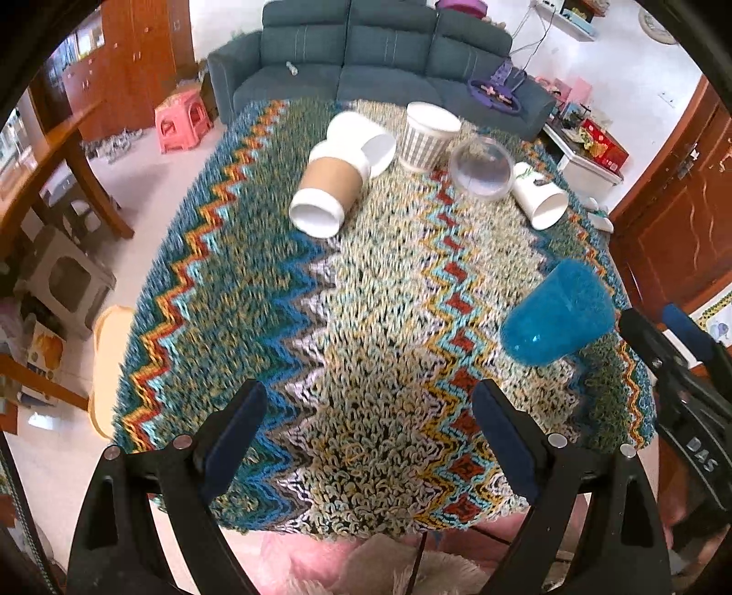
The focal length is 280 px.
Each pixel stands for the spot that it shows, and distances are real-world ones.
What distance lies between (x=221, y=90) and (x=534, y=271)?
1.67 metres

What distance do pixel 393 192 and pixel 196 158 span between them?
63.40 inches

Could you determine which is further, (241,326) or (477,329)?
(477,329)

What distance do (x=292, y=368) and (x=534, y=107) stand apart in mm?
1930

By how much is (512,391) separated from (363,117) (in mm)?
356

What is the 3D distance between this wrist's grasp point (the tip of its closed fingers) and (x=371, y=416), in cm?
9.0

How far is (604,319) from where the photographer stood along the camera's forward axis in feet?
0.51

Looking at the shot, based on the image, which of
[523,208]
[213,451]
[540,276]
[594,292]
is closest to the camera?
[213,451]

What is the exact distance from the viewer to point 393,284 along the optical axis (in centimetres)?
26.1

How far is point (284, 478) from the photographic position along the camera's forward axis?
174mm

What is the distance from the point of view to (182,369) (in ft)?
0.65

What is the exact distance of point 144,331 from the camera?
0.671 feet

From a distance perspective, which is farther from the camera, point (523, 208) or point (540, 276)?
point (523, 208)

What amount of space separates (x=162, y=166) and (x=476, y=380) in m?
1.95

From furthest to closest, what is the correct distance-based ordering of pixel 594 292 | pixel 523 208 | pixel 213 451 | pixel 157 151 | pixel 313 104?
pixel 157 151
pixel 313 104
pixel 523 208
pixel 594 292
pixel 213 451

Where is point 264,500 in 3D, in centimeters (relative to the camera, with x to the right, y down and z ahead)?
(-7.7, 14.5, 16.3)

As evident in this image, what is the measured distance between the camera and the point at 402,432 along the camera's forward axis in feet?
0.66

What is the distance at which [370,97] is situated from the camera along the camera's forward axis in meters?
1.17

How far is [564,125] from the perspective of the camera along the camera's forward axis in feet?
4.42

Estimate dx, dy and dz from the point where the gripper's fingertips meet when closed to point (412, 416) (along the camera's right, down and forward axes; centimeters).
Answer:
(3.6, 5.2, 7.6)

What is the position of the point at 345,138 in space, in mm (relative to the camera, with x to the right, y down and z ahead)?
(-26, -202, 295)

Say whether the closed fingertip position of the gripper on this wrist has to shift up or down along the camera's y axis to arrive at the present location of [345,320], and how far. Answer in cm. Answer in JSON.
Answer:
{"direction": "up", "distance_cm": 2.2}

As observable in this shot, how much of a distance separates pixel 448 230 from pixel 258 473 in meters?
0.30

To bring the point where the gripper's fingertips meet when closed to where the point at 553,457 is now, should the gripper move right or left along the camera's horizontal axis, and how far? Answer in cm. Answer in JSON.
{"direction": "right", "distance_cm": 5.5}

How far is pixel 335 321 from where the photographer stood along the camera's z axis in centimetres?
23.7

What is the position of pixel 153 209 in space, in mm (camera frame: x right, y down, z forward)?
(-1104, -501, 1085)

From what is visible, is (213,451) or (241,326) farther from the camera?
(241,326)
